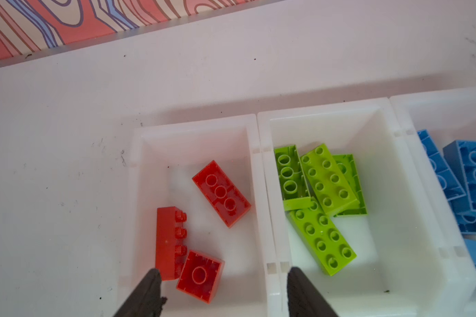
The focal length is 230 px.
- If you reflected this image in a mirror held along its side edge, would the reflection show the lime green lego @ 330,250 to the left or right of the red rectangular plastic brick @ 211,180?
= left
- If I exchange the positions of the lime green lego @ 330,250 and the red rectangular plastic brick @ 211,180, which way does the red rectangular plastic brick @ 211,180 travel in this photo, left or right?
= right
